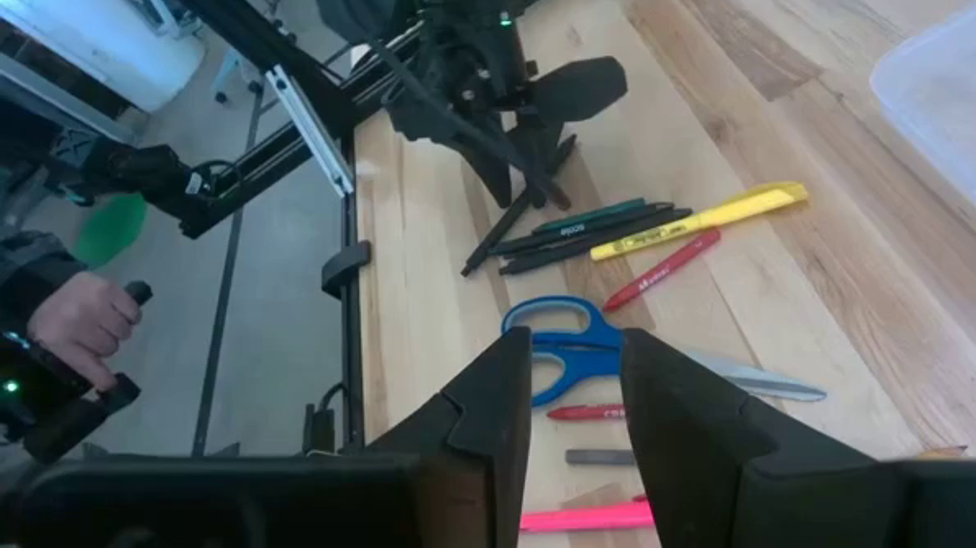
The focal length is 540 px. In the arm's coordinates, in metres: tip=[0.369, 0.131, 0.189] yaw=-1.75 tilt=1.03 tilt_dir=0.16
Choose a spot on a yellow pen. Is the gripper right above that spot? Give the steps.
Yellow pen: pixel (771, 196)
Going straight down, the gripper lands at: (749, 496)
Error right in the picture ≈ 0.049 m
Error up in the picture ≈ 0.161 m
Picture right, in the arm's axes = (cos(yaw), sin(yaw)) = (cos(-1.75), sin(-1.75)) = (-0.178, -0.984)
Picture up, in the arm's axes = (-sin(yaw), cos(yaw)) = (0.984, -0.178)
Move = error right × picture right + error up × picture up = 0.049 × (-0.178, -0.984) + 0.161 × (0.984, -0.178) = (0.150, -0.077) m
New position = tip + move = (0.369, 0.131) + (0.150, -0.077) = (0.519, 0.054) m
Length of the move = √(0.150² + (-0.077)²) = 0.169 m
Lined up (within 0.02 m)? 0.169 ≥ 0.02, so no
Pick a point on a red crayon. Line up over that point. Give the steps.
Red crayon: pixel (709, 237)
Going straight down, the gripper lands at: (749, 496)
Error right in the picture ≈ 0.008 m (measured parallel to the ground, though from here the point appears left of the landing spot)
Error up in the picture ≈ 0.150 m
Picture right, in the arm's axes = (cos(yaw), sin(yaw)) = (cos(-1.75), sin(-1.75)) = (-0.178, -0.984)
Picture up, in the arm's axes = (-sin(yaw), cos(yaw)) = (0.984, -0.178)
Move = error right × picture right + error up × picture up = 0.008 × (-0.178, -0.984) + 0.150 × (0.984, -0.178) = (0.146, -0.035) m
New position = tip + move = (0.369, 0.131) + (0.146, -0.035) = (0.515, 0.096) m
Length of the move = √(0.146² + (-0.035)²) = 0.150 m
Already lined up (within 0.02 m)? 0.150 ≥ 0.02, so no
